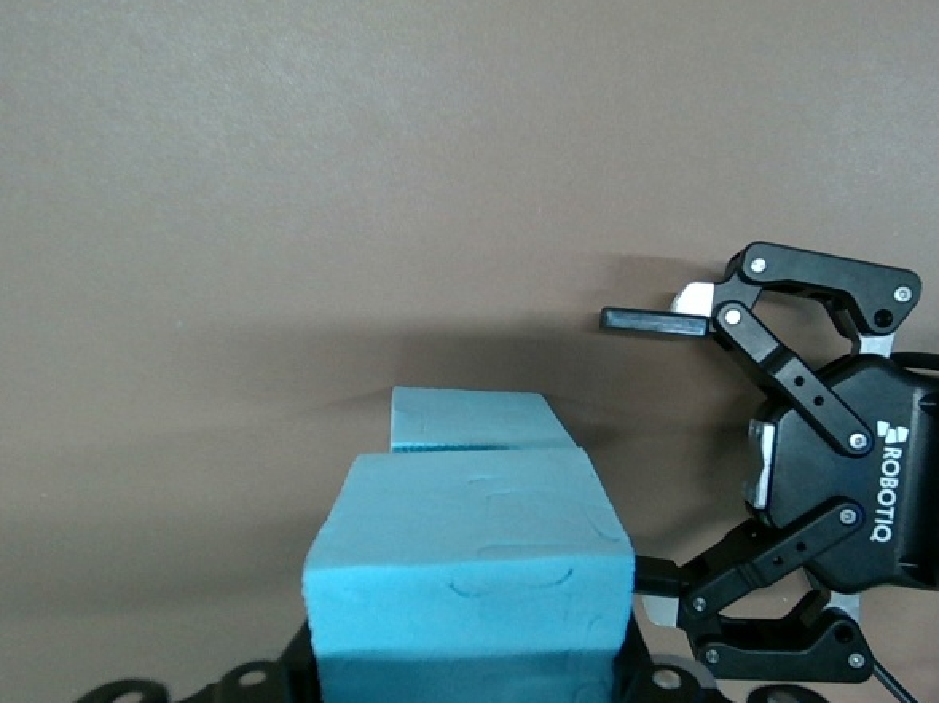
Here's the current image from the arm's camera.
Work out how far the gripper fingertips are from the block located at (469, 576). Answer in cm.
My estimate: 5.6 cm.
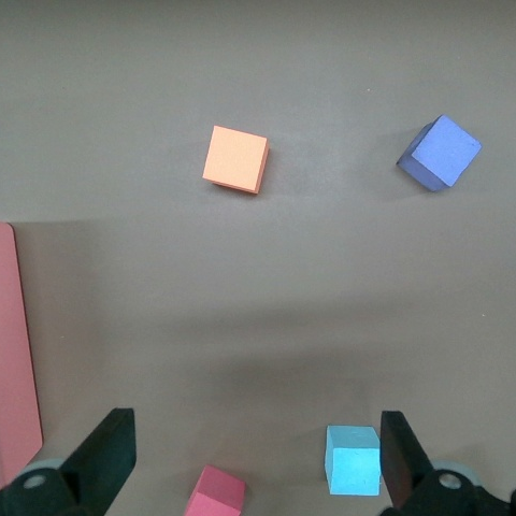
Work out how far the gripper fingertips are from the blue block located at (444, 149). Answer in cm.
My estimate: 39.2 cm.
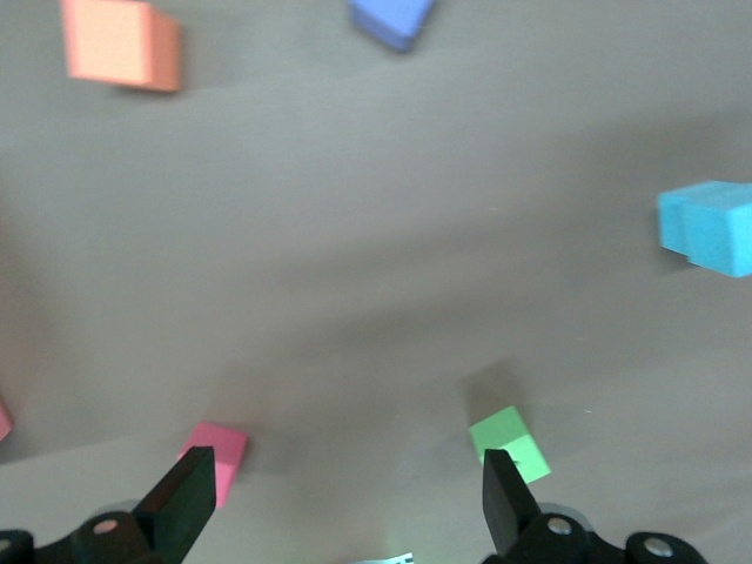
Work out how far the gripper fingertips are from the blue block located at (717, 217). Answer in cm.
My estimate: 39.8 cm.
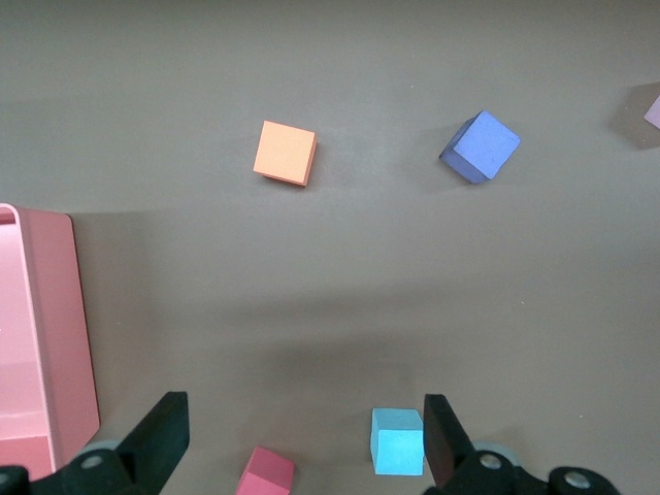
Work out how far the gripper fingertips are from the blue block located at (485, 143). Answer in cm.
My estimate: 39.2 cm.
